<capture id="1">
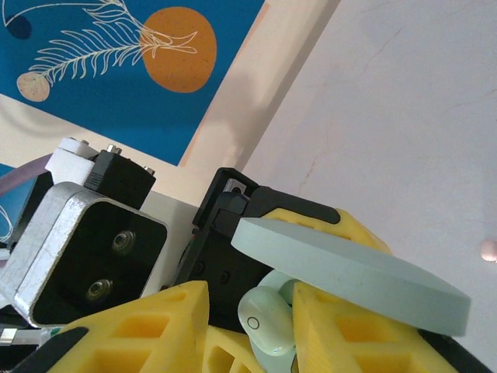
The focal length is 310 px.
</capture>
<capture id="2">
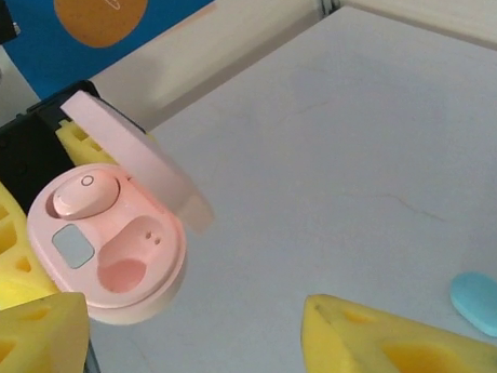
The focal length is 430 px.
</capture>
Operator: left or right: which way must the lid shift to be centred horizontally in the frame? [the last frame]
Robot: right
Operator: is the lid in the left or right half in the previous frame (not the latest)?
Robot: right
